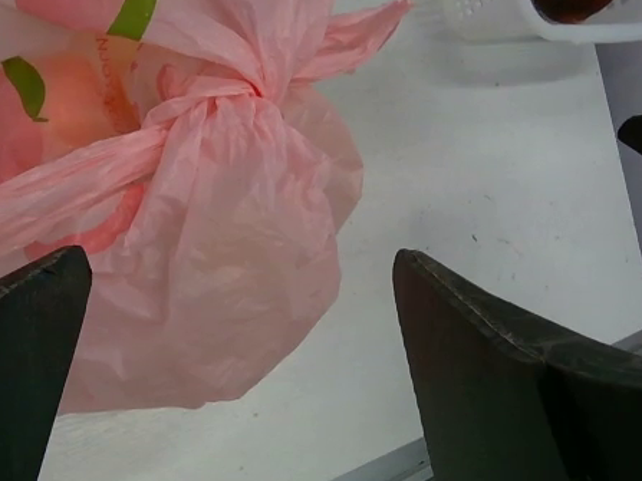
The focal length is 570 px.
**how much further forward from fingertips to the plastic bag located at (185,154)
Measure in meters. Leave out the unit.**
0.091

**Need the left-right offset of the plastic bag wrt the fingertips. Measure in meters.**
0.028 left

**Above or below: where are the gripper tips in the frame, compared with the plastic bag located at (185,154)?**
below

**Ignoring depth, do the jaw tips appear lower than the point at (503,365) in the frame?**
no

